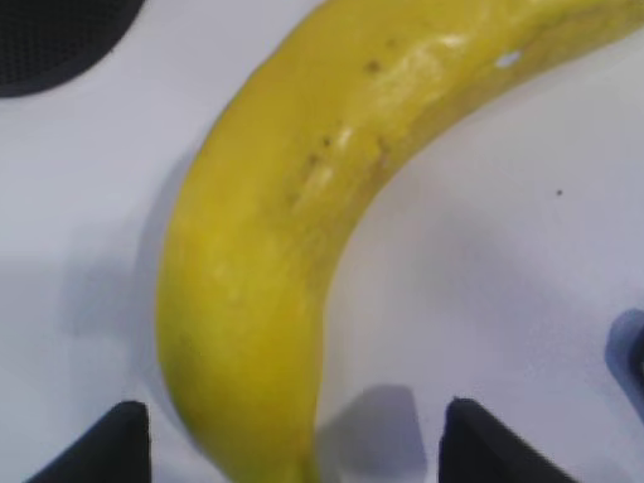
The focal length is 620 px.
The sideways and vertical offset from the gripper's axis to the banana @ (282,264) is 0.1 inches to the left and 1.4 inches up.
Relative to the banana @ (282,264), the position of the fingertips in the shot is lower.
